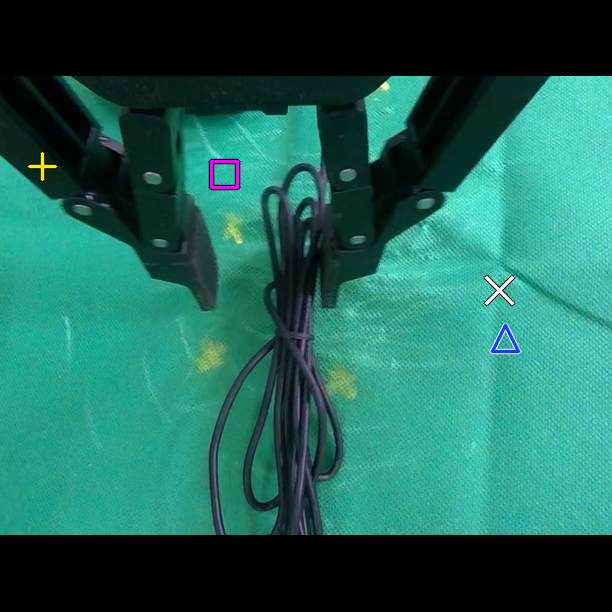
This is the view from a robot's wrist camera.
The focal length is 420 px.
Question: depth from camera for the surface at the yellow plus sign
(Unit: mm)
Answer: About 92 millimetres

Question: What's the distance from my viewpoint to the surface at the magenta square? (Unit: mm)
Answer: About 198 millimetres

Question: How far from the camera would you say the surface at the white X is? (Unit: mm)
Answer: About 165 millimetres

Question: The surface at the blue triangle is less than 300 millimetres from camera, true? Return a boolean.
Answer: True

